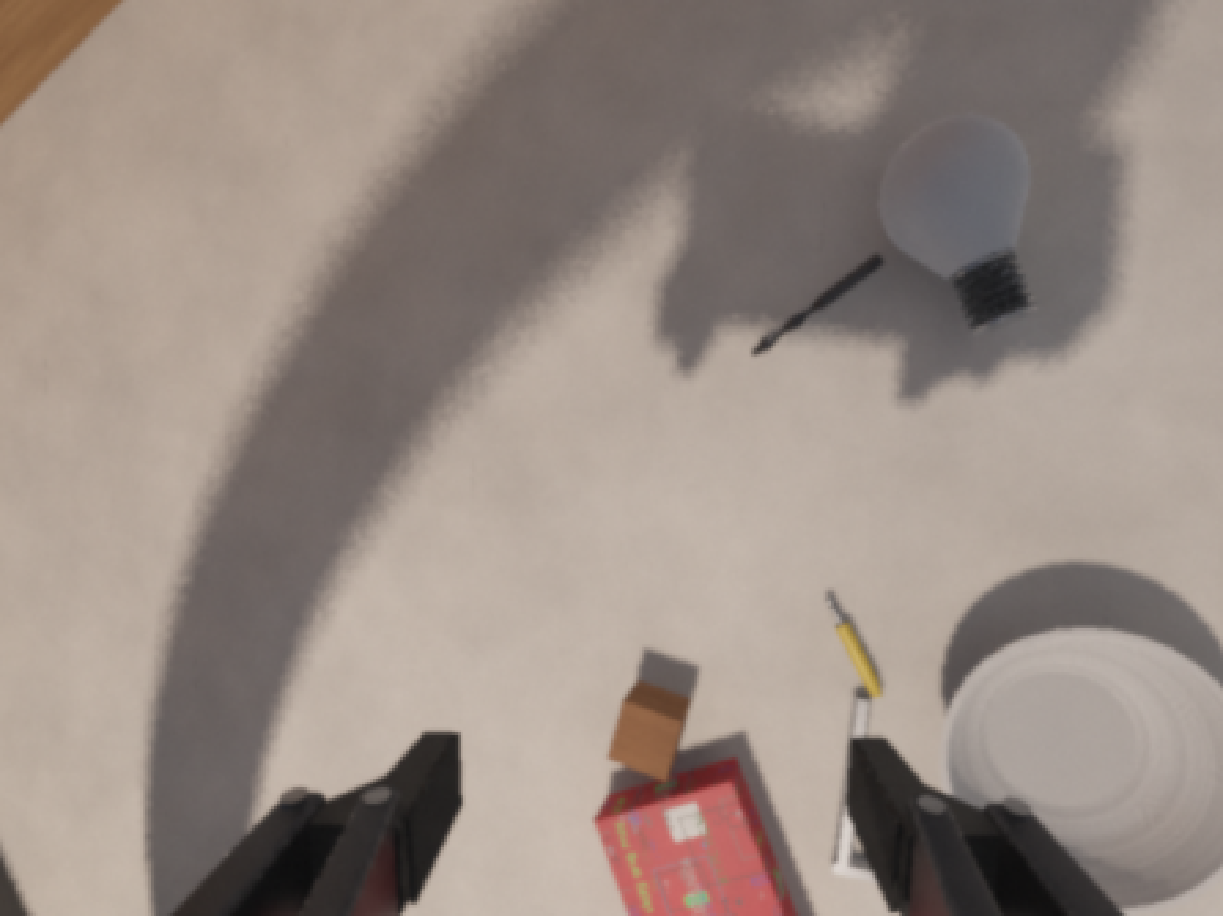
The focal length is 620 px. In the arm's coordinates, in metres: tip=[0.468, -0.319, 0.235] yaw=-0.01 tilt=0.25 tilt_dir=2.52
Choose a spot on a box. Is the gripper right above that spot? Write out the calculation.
Box: at (697, 865)
Spot straight below the gripper: (727, 608)
Error right in the image ≈ -0.010 m
Error up in the image ≈ -0.112 m
Image right, in the arm's axes = (cos(yaw), sin(yaw)) = (cos(-0.01), sin(-0.01)) = (1.000, -0.010)
Image up, in the arm's axes = (-sin(yaw), cos(yaw)) = (0.010, 1.000)
Move = error right * image right + error up * image up = -0.010 * (1.000, -0.010) + (-0.112) * (0.010, 1.000) = (-0.011, -0.112) m
Goal = tip + move = (0.468, -0.319) + (-0.011, -0.112) = (0.457, -0.431) m
Distance to move = sqrt((-0.011)^2 + (-0.112)^2) = 0.113 m
Lined up (within 0.02 m)? 0.113 >= 0.02, so no
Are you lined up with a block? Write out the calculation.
Block: at (648, 730)
Spot straight below the gripper: (727, 608)
Error right in the image ≈ -0.032 m
Error up in the image ≈ -0.051 m
Image right, in the arm's axes = (cos(yaw), sin(yaw)) = (cos(-0.01), sin(-0.01)) = (1.000, -0.010)
Image up, in the arm's axes = (-sin(yaw), cos(yaw)) = (0.010, 1.000)
Move = error right * image right + error up * image up = -0.032 * (1.000, -0.010) + (-0.051) * (0.010, 1.000) = (-0.033, -0.051) m
Goal = tip + move = (0.468, -0.319) + (-0.033, -0.051) = (0.435, -0.370) m
Distance to move = sqrt((-0.033)^2 + (-0.051)^2) = 0.061 m
Lined up (within 0.02 m)? 0.061 >= 0.02, so no
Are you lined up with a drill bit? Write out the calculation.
Drill bit: at (821, 303)
Spot straight below the gripper: (727, 608)
Error right in the image ≈ 0.044 m
Error up in the image ≈ 0.146 m
Image right, in the arm's axes = (cos(yaw), sin(yaw)) = (cos(-0.01), sin(-0.01)) = (1.000, -0.010)
Image up, in the arm's axes = (-sin(yaw), cos(yaw)) = (0.010, 1.000)
Move = error right * image right + error up * image up = 0.044 * (1.000, -0.010) + 0.146 * (0.010, 1.000) = (0.045, 0.146) m
Goal = tip + move = (0.468, -0.319) + (0.045, 0.146) = (0.513, -0.173) m
Distance to move = sqrt(0.045^2 + 0.146^2) = 0.153 m
Lined up (within 0.02 m)? 0.153 >= 0.02, so no
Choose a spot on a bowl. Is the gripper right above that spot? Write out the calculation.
Bowl: at (1111, 761)
Spot straight below the gripper: (727, 608)
Error right in the image ≈ 0.165 m
Error up in the image ≈ -0.055 m
Image right, in the arm's axes = (cos(yaw), sin(yaw)) = (cos(-0.01), sin(-0.01)) = (1.000, -0.010)
Image up, in the arm's axes = (-sin(yaw), cos(yaw)) = (0.010, 1.000)
Move = error right * image right + error up * image up = 0.165 * (1.000, -0.010) + (-0.055) * (0.010, 1.000) = (0.164, -0.057) m
Goal = tip + move = (0.468, -0.319) + (0.164, -0.057) = (0.632, -0.376) m
Distance to move = sqrt(0.164^2 + (-0.057)^2) = 0.174 m
Lined up (within 0.02 m)? 0.174 >= 0.02, so no
